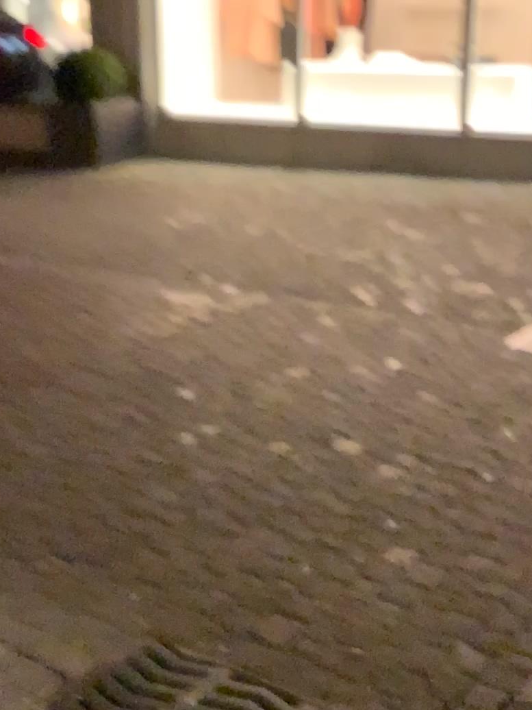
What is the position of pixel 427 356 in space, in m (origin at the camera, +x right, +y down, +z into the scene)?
(0.64, 0.01, 4.38)

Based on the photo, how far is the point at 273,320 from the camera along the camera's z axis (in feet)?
16.0

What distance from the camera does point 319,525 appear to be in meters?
3.08

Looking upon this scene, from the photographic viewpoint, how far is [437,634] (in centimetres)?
256

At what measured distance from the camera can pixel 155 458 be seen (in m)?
3.53

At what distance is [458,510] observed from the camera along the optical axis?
312 centimetres

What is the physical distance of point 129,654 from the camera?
2.55m

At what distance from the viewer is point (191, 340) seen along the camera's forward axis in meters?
4.65

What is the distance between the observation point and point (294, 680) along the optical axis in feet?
7.99

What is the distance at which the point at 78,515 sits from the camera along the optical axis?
10.5 ft

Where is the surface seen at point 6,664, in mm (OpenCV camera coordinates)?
(-588, 701, 2497)

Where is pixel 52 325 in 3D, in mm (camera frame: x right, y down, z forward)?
(-951, -132, 4905)
